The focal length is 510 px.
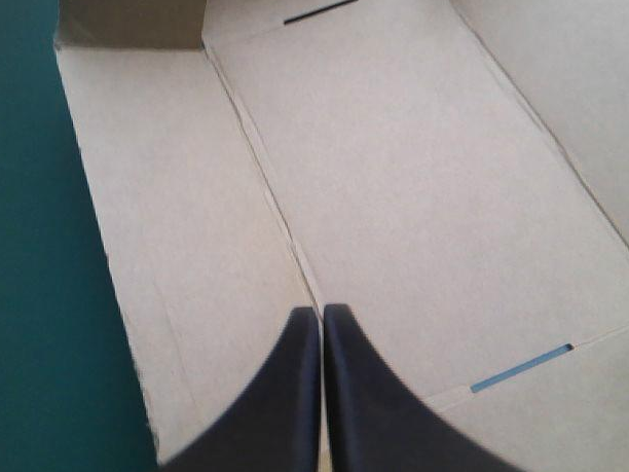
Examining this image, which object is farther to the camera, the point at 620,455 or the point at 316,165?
the point at 316,165

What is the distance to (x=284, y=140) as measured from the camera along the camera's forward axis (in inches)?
12.78

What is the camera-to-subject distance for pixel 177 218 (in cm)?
28.2

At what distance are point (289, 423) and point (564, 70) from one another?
31.7 centimetres

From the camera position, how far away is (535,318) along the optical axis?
0.913ft

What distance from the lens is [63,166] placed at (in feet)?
1.074

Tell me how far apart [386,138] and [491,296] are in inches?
4.53

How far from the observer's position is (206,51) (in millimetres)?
353

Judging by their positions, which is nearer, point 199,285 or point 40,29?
point 199,285

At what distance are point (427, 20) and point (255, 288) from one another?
0.225 meters

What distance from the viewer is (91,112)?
29.4 centimetres

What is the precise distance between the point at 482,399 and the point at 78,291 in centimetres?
23.0

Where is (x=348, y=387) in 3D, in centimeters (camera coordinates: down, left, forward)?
(2.4, -0.5, 8.3)

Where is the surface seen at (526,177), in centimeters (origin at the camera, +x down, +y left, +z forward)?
(-3.6, -12.8, 30.7)

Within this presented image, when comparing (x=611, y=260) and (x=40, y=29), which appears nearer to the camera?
(x=611, y=260)

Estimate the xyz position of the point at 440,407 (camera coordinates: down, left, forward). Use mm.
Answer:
(87, -64, 266)

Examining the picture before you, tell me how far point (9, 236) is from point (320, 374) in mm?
286

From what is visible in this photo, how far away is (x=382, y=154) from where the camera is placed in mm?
317

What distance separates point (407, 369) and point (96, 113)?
0.227 m

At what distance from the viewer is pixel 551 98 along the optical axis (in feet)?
1.046

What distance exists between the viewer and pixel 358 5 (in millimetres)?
361
